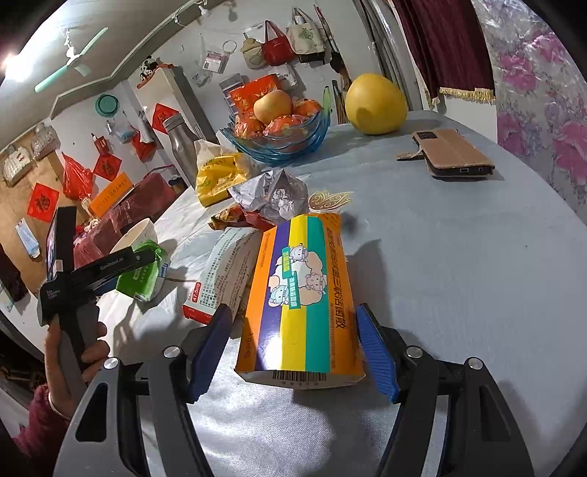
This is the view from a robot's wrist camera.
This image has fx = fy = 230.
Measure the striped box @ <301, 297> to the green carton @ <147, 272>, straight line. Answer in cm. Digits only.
23.9
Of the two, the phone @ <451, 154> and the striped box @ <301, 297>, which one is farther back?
phone
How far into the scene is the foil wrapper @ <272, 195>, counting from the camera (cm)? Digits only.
20.3
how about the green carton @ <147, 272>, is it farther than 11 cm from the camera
yes
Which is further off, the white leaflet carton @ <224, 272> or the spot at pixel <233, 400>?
white leaflet carton @ <224, 272>
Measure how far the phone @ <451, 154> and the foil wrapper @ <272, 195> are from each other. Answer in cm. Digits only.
22.9
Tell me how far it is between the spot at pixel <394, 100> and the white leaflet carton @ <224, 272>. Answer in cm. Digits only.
41.2
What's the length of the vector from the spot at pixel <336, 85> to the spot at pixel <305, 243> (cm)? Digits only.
235.7
